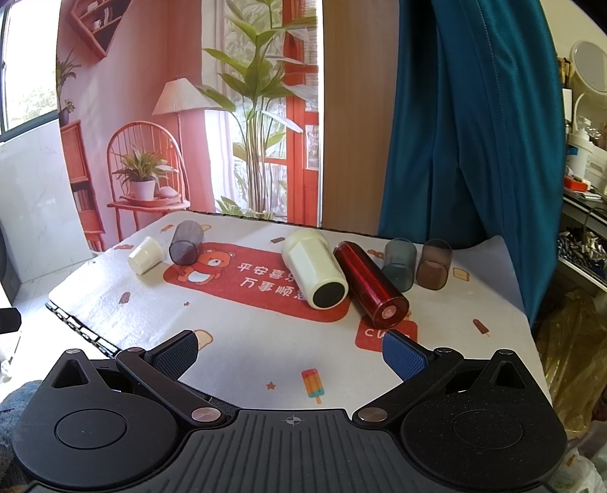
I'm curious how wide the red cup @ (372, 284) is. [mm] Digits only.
59
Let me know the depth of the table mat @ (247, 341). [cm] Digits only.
40.4
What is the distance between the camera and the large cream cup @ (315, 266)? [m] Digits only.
0.446
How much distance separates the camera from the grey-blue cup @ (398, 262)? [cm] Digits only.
47.1
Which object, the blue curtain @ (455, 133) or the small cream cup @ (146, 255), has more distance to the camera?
small cream cup
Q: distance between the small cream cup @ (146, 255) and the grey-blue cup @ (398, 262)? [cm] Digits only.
49.9
